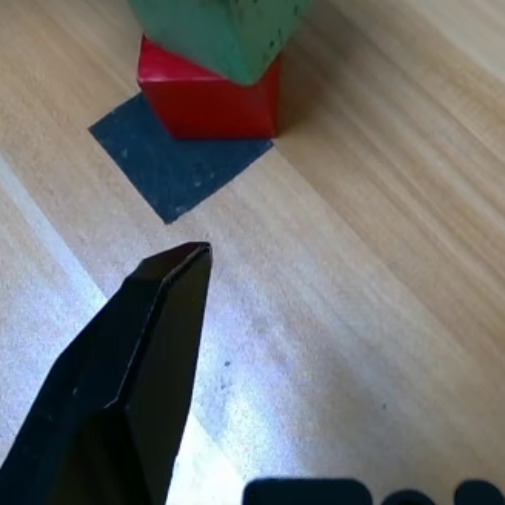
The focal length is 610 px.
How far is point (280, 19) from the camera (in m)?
0.180
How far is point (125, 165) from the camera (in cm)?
22.3
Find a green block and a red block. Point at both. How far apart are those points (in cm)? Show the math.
Green block: at (233, 28), depth ≈ 16.1 cm
Red block: at (197, 105), depth ≈ 20.2 cm
Gap in the image plane ≈ 2.2 cm
Depth gap = 20.2 − 16.1 = 4.1 cm
Distance = √(gap in the image plane² + depth gap²) = √(2.2² + 4.1²) = 4.7 cm
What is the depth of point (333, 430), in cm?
18.7
